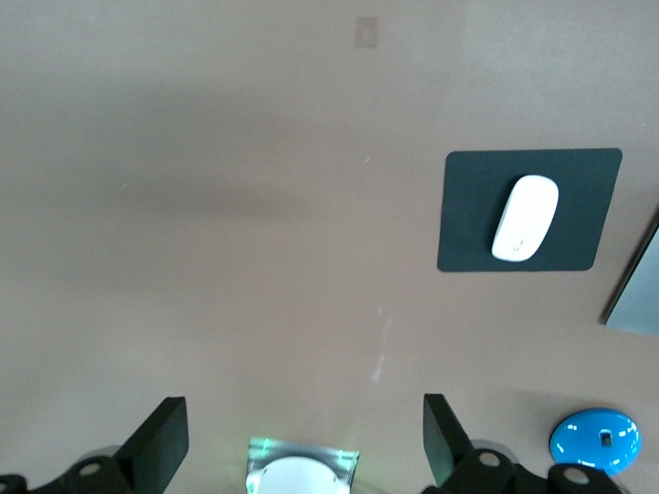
(1) Is the mouse at 529,210's width bigger than 2.6 cm? True or false?
Solution: True
(2) Estimate the distance from the camera to the mouse at 529,210. Reply in plain English.
Solution: About 47.7 cm from the camera.
(3) Length of the mouse at 529,210 (longest side)? Reply in plain English.
Solution: Probably 11.0 cm.
